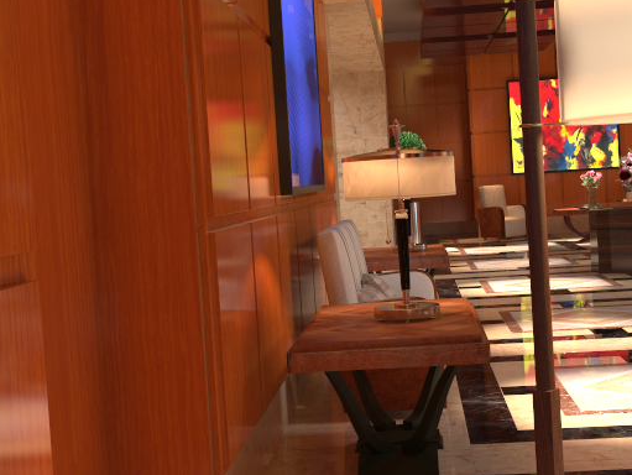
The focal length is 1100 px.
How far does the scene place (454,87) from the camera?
22315mm

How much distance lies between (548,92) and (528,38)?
1885 centimetres

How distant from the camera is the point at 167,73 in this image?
3407 millimetres

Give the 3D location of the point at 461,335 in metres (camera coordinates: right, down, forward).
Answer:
(0.52, 0.35, 3.89)

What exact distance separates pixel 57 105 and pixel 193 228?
1.85 ft

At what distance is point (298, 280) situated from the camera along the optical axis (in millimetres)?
5839

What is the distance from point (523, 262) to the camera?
556 inches

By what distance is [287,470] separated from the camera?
179 inches

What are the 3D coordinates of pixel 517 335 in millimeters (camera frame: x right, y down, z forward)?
(1450, 707, 7844)

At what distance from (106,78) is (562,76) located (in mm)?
2056

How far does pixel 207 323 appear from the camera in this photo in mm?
3469

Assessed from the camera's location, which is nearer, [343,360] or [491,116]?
[343,360]

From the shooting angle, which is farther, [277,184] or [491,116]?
[491,116]

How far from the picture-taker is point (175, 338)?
3450 mm

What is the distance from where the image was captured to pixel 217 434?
3486 mm

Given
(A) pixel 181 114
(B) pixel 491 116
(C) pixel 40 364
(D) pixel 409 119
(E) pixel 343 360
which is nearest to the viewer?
(C) pixel 40 364

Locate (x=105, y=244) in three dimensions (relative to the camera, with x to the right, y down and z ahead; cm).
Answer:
(-66, 2, 345)

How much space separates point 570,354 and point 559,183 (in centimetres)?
1358

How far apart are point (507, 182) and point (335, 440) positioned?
15.7 m

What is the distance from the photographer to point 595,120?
5.93 feet

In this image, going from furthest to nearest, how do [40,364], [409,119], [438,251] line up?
[409,119] → [438,251] → [40,364]

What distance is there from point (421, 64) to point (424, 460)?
1876cm

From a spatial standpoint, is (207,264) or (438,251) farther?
(438,251)
